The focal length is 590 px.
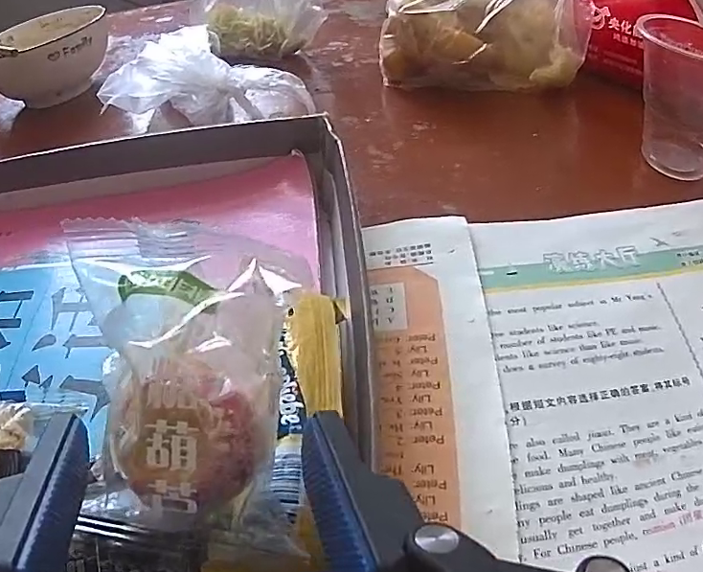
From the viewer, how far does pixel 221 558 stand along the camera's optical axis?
0.116 m

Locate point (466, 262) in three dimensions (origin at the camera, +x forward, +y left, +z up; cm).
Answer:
(23.7, -4.8, 0.9)

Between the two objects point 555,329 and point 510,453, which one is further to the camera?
point 555,329

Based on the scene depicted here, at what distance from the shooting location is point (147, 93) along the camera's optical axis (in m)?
0.330

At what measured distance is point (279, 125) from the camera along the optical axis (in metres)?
0.257

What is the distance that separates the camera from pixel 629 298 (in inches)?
8.67

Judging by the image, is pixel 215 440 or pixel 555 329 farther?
pixel 555 329

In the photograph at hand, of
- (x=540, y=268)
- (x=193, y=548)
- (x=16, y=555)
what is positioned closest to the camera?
(x=16, y=555)

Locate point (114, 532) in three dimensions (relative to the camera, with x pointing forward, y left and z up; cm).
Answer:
(11.5, 5.0, -5.6)

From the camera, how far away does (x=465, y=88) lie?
36.4 cm

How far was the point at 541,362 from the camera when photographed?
0.201 meters

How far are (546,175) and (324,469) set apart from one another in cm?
23.4

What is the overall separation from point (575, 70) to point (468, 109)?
8.3cm

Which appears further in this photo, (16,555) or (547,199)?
(547,199)

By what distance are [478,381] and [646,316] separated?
0.080 m

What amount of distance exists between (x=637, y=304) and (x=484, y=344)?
7.0cm

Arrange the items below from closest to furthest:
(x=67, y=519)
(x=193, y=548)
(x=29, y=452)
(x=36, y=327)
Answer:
(x=67, y=519), (x=193, y=548), (x=29, y=452), (x=36, y=327)

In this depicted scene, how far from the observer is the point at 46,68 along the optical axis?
0.370m

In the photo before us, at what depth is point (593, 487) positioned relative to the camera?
166 millimetres

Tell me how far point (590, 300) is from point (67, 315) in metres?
0.207

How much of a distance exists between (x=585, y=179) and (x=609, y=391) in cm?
13.4

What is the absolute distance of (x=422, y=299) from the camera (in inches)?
8.86

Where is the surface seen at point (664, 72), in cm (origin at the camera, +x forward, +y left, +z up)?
(26.0, -16.9, 10.5)
